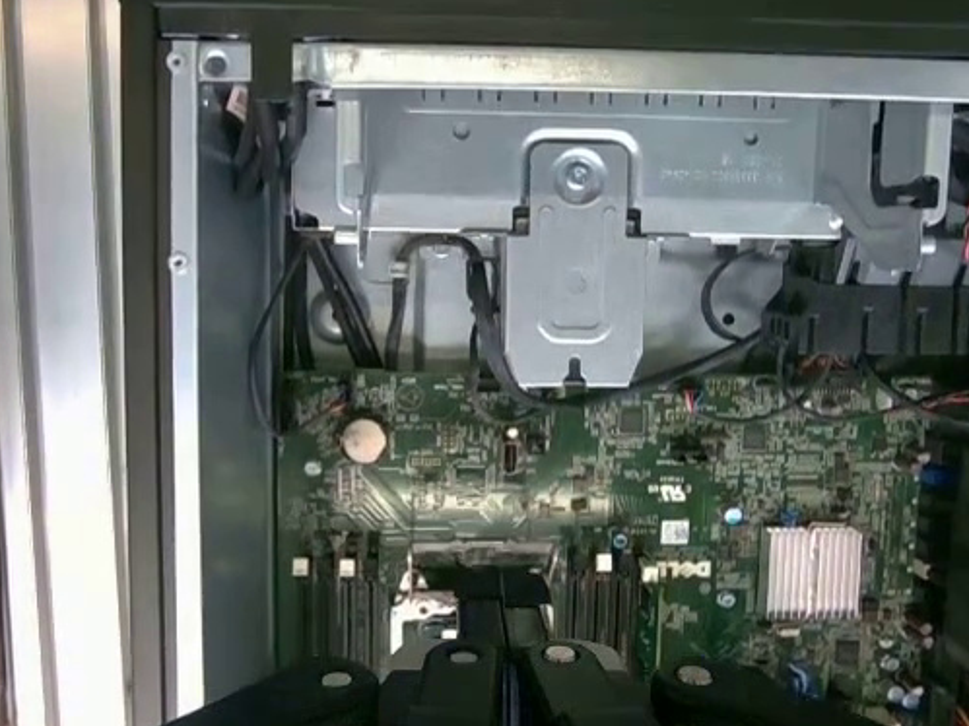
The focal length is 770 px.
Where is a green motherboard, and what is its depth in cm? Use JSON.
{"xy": [643, 501], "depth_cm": 36.1}
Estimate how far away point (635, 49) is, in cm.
19.5
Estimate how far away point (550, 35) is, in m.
0.19
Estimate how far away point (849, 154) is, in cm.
24.5
